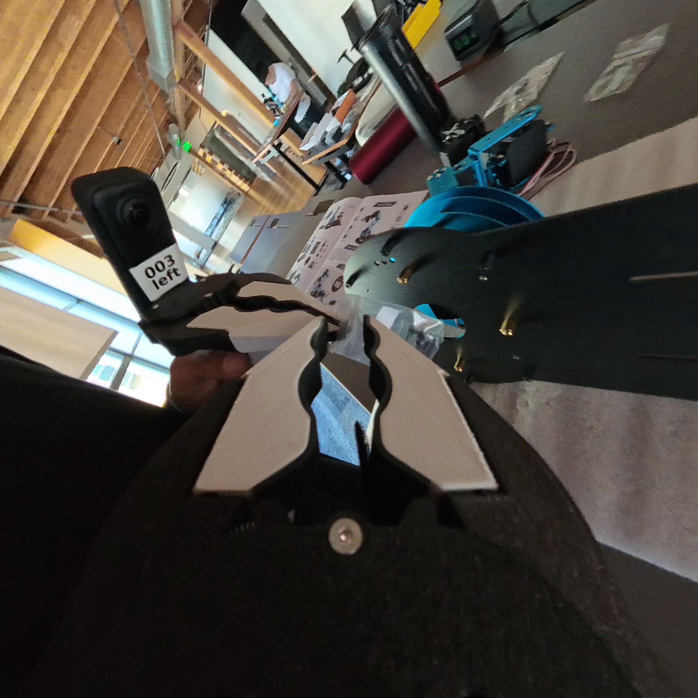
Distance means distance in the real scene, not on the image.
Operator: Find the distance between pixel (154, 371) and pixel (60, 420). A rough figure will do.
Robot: 388 centimeters
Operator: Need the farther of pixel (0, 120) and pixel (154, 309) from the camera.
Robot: pixel (0, 120)
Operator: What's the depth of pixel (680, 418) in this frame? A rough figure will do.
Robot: 16 centimeters
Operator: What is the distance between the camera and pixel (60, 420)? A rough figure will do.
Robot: 19 centimeters
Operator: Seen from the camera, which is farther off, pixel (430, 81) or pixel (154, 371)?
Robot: pixel (154, 371)
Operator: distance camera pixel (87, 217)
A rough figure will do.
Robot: 17 centimeters
